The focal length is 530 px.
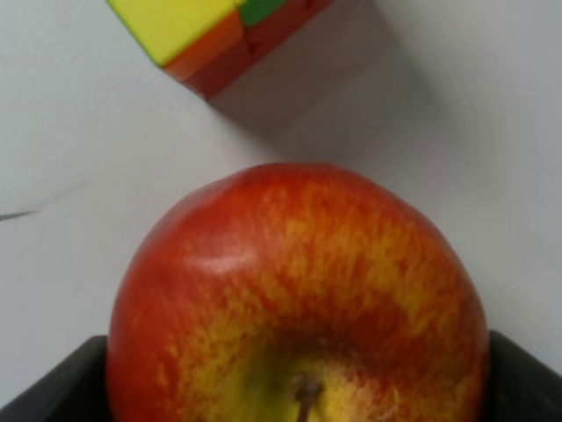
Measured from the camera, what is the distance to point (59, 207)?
0.167 meters

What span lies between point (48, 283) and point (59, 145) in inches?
1.71

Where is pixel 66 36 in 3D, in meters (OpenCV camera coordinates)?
(-0.064, -0.052, 0.159)

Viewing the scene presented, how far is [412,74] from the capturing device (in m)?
0.164

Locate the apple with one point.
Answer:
[299, 291]

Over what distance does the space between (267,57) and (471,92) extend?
0.064 m

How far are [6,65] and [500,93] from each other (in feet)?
0.489

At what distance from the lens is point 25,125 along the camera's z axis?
0.534ft

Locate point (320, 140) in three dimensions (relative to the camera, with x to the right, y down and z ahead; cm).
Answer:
(1.2, -2.2, 16.6)

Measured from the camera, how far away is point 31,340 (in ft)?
0.567

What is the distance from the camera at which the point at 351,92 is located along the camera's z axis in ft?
0.540

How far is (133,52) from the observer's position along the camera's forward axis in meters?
0.160

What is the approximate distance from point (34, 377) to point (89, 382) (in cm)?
9.1

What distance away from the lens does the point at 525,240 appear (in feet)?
0.567

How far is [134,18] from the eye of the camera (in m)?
0.102
